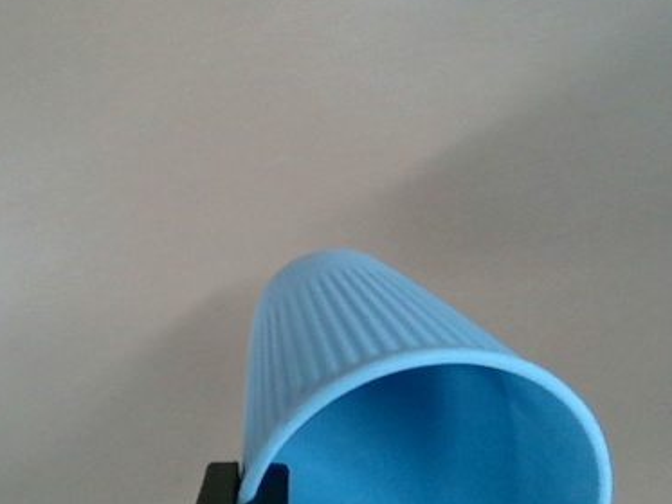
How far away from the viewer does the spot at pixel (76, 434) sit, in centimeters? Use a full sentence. The z-distance from the camera to the spot at pixel (76, 434) is 34.8 cm.
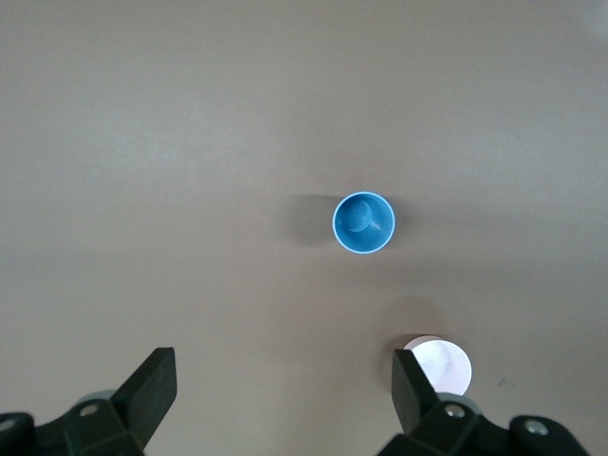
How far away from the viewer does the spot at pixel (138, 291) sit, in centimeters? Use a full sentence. The z-distance from the camera to the spot at pixel (138, 291) is 60.9 cm.
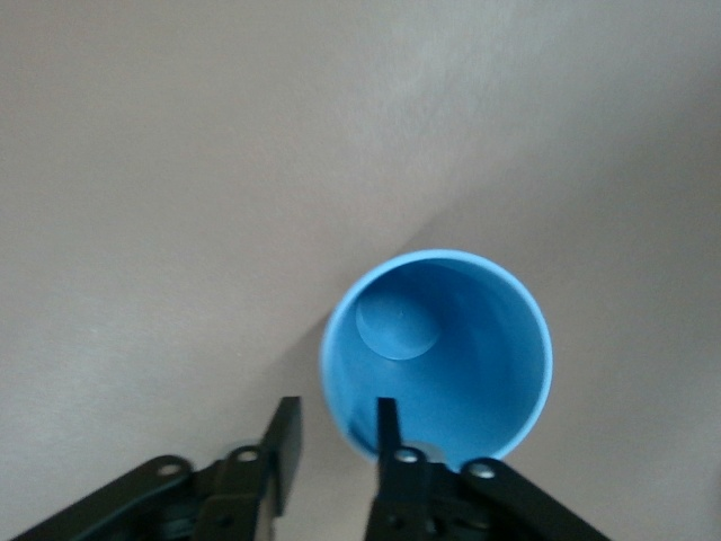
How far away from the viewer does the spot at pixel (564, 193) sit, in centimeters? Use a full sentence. The z-distance from the camera to the spot at pixel (564, 193) is 25.3 cm.
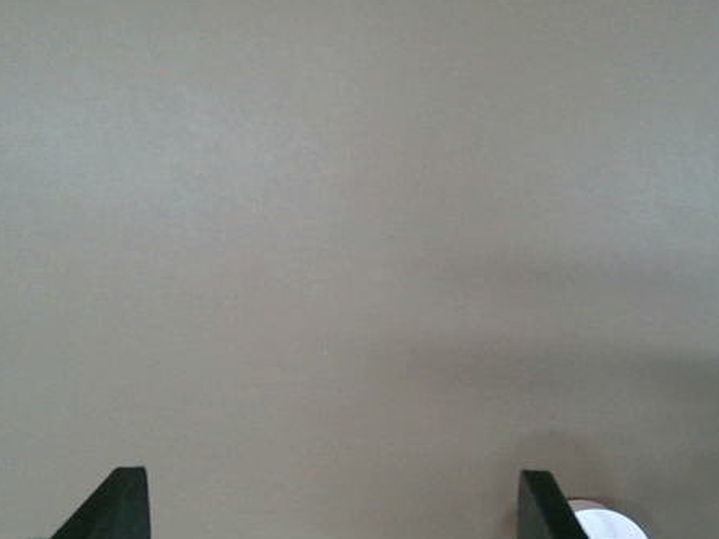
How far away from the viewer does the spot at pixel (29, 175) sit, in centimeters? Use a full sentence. The z-distance from the camera to the spot at pixel (29, 175) is 59.4 cm.
